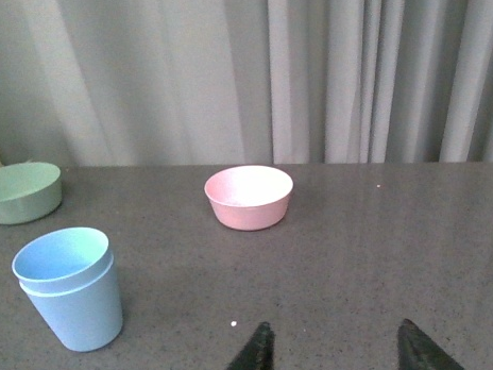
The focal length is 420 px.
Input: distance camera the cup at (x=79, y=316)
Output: 36.0 cm.
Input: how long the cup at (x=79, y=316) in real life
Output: 11.4 cm.
